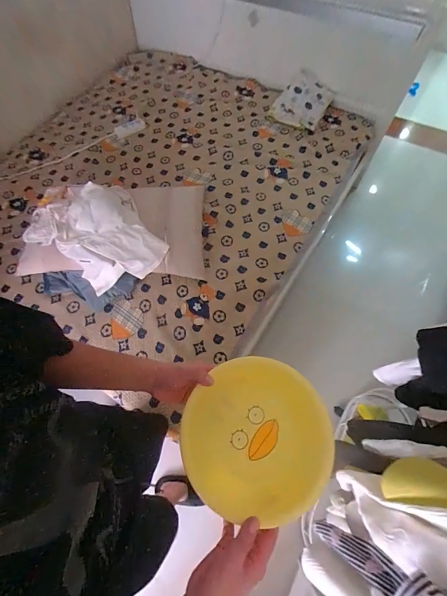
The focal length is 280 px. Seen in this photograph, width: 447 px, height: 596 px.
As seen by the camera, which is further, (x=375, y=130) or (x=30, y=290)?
(x=375, y=130)

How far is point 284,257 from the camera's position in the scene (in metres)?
1.281

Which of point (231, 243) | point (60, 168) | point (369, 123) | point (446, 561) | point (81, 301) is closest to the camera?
point (446, 561)

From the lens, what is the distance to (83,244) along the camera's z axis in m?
1.024

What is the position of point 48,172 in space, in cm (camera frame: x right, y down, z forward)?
(-89.1, -63.5, 142.1)

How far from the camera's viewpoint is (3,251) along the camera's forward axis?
126.1cm

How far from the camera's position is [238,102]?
171.2 cm

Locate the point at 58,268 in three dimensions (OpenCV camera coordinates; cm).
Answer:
(-62.8, -11.0, 106.0)

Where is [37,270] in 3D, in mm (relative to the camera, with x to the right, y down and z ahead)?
(-704, -103, 1056)

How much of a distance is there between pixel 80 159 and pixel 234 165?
829mm

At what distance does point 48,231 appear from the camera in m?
0.998

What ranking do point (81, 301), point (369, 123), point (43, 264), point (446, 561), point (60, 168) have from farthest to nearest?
point (369, 123) → point (60, 168) → point (81, 301) → point (43, 264) → point (446, 561)

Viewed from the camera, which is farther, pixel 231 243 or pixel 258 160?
pixel 258 160

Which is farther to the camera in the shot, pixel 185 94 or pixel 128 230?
pixel 185 94

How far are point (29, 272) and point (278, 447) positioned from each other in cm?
108.0

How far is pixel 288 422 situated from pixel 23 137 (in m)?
1.960

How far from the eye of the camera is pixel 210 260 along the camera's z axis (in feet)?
4.181

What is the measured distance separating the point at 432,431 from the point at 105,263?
1065 millimetres

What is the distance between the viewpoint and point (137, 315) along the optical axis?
1.158 metres

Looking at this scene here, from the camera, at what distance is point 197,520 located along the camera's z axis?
4.008ft

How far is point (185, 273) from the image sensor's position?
1.232 m

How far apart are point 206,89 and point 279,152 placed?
0.677m

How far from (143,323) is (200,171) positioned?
0.876m
